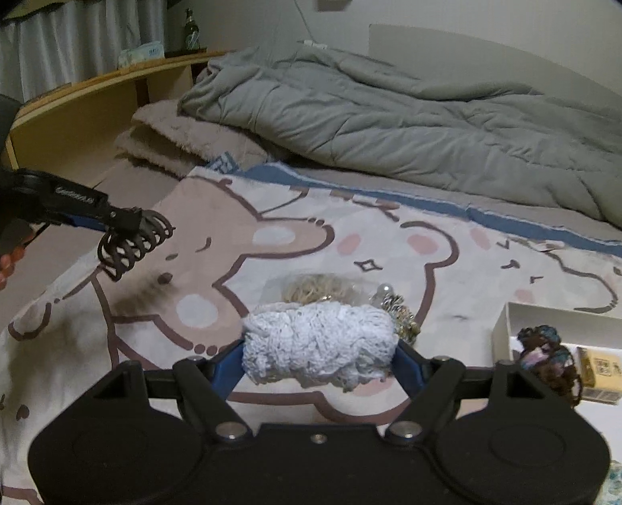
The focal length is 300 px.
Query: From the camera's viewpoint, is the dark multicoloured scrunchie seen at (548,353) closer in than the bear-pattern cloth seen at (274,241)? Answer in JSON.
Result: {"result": true}
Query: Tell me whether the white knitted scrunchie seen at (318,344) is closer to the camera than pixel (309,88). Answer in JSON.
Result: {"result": true}
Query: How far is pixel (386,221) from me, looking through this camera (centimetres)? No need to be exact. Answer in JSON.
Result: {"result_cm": 45}
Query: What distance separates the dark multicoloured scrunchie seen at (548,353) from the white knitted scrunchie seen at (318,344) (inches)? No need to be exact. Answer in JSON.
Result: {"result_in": 8}
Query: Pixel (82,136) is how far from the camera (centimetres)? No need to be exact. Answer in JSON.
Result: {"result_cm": 74}
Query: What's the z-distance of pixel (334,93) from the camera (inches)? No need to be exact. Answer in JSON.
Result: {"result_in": 28}
